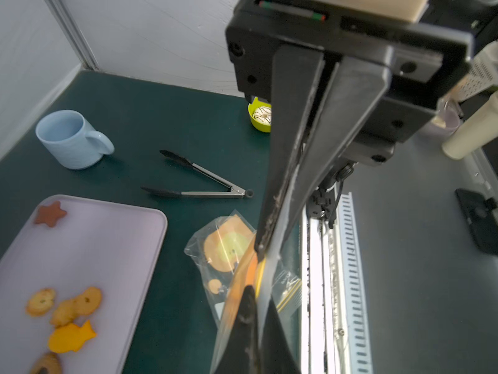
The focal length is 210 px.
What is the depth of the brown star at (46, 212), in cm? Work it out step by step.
Actual span ~ 4.6 cm
Endpoints: (40, 206), (56, 222)
Span in the image = sqrt((56 - 40)**2 + (222 - 206)**2) = 23 px
Distance = focal length * actual span / span in the image = 210 * 4.6 / 23 = 42.0 cm
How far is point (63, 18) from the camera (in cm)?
59.3
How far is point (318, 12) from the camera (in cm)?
9.6
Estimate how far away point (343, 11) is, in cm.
9.2
